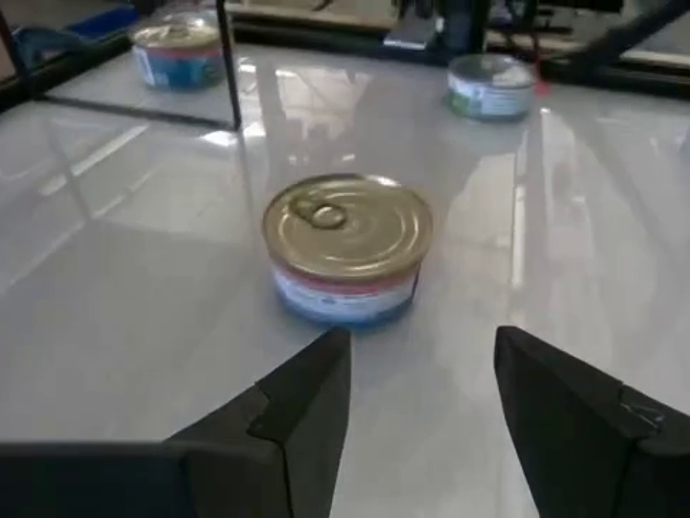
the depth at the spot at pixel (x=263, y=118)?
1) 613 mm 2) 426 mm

2) 426 mm

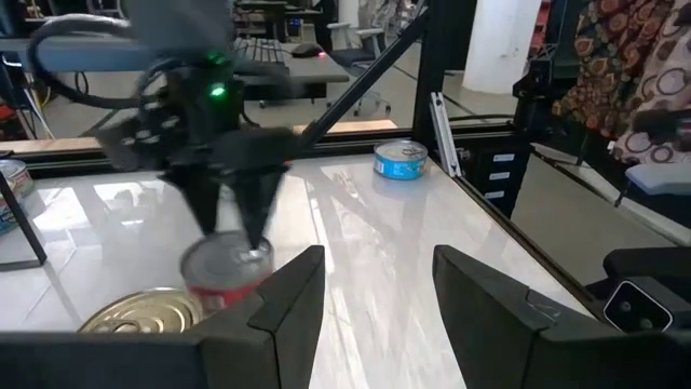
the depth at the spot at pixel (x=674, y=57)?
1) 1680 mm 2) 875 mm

1) 1680 mm

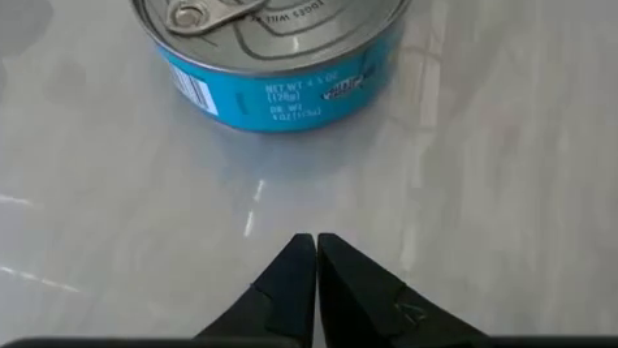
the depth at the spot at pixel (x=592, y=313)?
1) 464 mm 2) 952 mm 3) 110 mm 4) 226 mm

3) 110 mm

